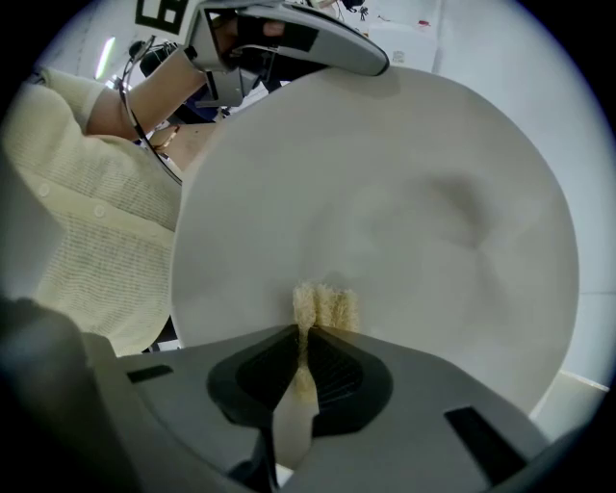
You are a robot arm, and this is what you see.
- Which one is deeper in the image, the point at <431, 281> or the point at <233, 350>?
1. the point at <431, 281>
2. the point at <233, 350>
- 1. the point at <431, 281>
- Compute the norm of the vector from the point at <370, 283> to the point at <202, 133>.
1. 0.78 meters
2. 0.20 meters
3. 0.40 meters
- 2. 0.20 meters
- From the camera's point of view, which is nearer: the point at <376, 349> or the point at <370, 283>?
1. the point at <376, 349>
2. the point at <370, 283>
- 1. the point at <376, 349>
